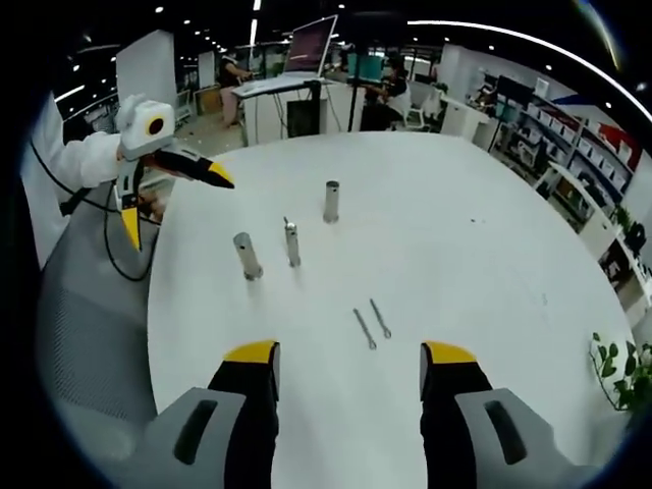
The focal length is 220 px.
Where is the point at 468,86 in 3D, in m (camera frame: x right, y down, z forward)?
(3.237, -4.115, 3.519)

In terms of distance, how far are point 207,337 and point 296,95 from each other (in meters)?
2.091

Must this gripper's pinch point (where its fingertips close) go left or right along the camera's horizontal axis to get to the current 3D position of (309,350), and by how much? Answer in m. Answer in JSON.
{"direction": "left", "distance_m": 0.036}

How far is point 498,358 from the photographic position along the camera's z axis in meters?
0.199

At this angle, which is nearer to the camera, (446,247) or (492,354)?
(492,354)

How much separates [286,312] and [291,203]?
0.203 meters

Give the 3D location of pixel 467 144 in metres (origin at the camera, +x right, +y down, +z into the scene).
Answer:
(0.577, -0.476, 0.770)

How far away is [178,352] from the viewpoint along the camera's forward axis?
180 mm

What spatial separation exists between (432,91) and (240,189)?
11.054 ft

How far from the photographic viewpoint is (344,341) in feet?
0.715

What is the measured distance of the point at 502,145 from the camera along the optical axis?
326.9 centimetres

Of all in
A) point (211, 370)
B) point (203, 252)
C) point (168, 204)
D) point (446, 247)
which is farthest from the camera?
point (168, 204)

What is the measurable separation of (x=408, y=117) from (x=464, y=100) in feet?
12.024

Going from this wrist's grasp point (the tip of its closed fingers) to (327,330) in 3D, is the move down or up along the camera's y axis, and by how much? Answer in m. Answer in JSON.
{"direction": "down", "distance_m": 0.028}

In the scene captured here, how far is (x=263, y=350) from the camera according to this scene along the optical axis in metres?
0.090

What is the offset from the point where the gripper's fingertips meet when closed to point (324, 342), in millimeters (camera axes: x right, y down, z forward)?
(-20, 39, 90)

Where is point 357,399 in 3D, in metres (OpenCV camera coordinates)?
(0.017, 0.149, 0.176)

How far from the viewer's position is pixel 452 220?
0.372m

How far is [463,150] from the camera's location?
2.251 ft

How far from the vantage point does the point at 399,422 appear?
158 mm

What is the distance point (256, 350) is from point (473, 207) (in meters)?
0.492

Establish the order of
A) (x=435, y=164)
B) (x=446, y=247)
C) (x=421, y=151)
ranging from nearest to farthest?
(x=446, y=247) < (x=435, y=164) < (x=421, y=151)

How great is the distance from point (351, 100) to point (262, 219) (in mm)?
1848

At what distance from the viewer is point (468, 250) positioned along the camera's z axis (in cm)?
32.3

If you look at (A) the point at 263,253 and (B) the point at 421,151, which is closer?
(A) the point at 263,253

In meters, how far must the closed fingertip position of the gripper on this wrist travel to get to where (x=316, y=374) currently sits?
0.097

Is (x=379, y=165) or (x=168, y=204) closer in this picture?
(x=168, y=204)
